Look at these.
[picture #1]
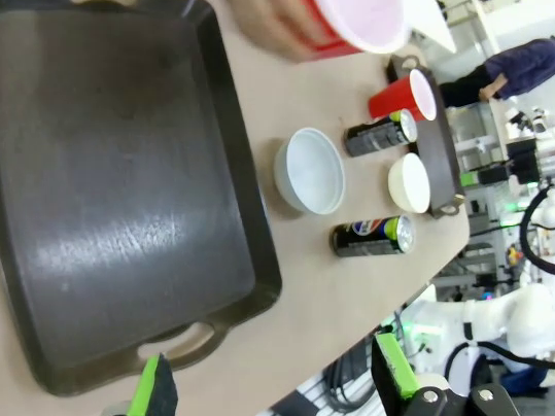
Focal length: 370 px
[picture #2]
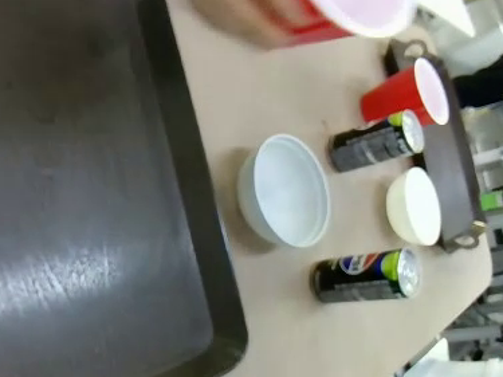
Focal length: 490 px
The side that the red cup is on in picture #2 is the right.
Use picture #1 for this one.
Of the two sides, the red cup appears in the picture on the right.
